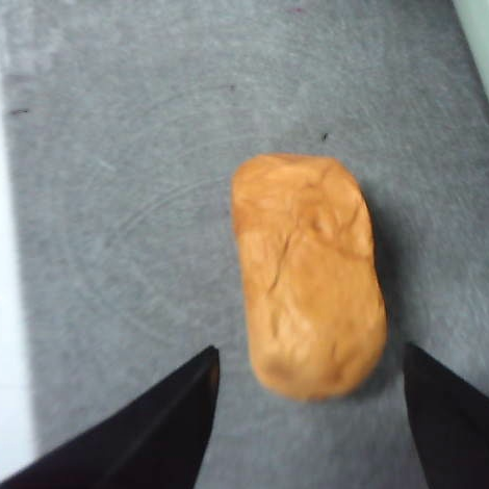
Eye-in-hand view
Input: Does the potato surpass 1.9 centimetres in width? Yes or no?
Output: Yes.
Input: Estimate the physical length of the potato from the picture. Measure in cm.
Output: 8.6 centimetres.
